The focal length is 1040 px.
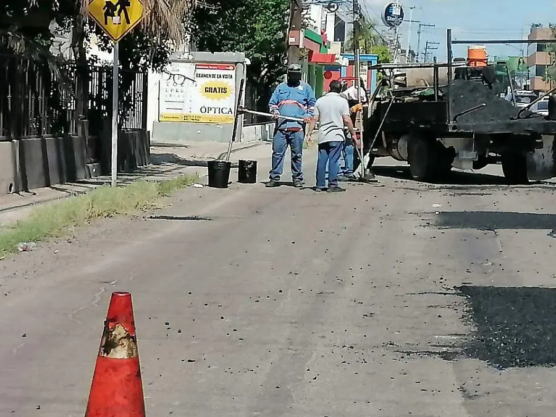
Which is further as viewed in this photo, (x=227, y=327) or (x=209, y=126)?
(x=209, y=126)

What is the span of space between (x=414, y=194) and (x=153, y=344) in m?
9.67

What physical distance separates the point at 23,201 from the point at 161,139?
15.9m

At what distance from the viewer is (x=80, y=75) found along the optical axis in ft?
56.0

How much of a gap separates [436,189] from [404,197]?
5.09 feet

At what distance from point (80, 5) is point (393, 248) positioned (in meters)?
7.18

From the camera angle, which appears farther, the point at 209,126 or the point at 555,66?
the point at 209,126

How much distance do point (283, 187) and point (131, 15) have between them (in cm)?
386

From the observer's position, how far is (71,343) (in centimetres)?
646

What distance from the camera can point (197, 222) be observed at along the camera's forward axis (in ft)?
39.8

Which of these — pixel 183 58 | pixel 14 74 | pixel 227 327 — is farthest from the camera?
pixel 183 58

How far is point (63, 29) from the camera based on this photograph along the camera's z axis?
1773 centimetres

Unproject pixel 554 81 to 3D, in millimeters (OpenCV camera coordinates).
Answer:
(5518, -2541, 20701)

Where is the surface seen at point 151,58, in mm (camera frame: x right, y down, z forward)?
(-2362, -2797, 19603)

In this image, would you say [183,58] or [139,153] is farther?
[183,58]

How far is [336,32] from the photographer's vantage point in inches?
2728

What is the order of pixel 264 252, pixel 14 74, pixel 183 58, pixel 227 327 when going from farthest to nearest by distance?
pixel 183 58, pixel 14 74, pixel 264 252, pixel 227 327

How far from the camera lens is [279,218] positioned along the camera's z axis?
41.0 ft

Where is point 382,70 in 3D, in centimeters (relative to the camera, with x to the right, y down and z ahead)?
(190, -251, 1897)

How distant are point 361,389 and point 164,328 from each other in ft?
5.86

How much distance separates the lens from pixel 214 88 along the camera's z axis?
28.4 m

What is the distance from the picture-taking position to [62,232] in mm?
10877

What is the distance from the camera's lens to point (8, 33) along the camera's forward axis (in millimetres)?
14529
